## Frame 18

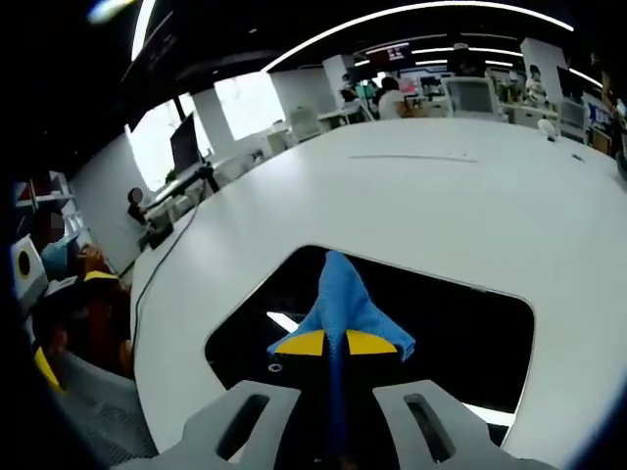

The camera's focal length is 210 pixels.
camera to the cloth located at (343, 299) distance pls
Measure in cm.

About 12.1 cm.

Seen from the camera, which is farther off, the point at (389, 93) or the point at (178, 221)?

The point at (389, 93).

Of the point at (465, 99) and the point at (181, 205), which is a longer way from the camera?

The point at (181, 205).

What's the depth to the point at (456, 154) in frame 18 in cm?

About 32.9 cm.

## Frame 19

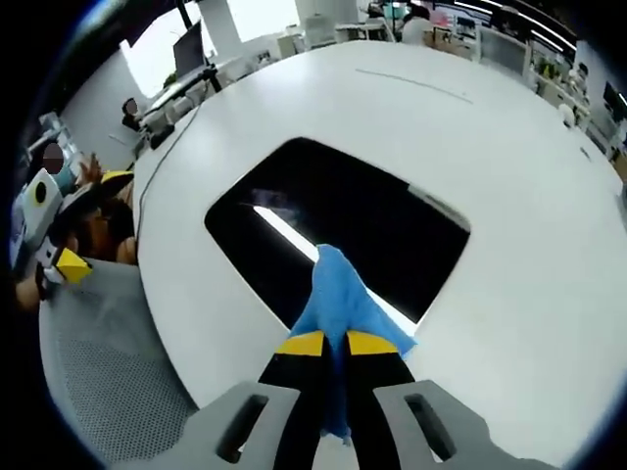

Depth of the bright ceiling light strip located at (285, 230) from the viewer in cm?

About 17.3 cm.

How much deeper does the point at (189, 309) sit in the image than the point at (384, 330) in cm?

About 4.8 cm.

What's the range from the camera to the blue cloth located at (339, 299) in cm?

About 11.5 cm.

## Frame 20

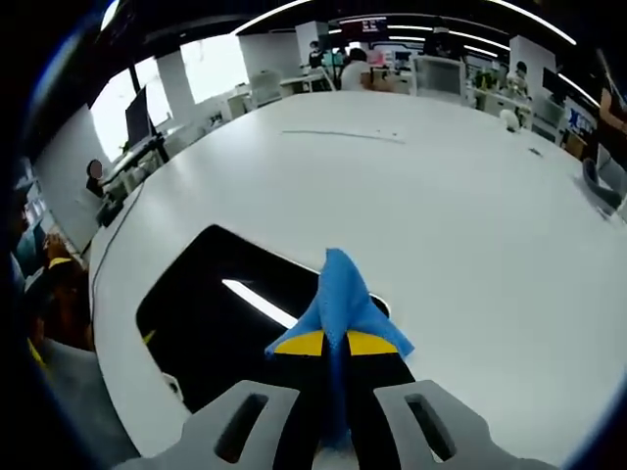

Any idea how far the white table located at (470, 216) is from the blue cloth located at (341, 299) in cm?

About 17.5 cm.

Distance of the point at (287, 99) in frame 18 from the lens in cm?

About 473.2 cm.

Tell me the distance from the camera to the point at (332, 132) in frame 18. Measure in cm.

About 94.4 cm.

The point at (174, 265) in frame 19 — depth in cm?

About 18.6 cm.

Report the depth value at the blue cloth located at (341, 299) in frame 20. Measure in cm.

About 11.5 cm.

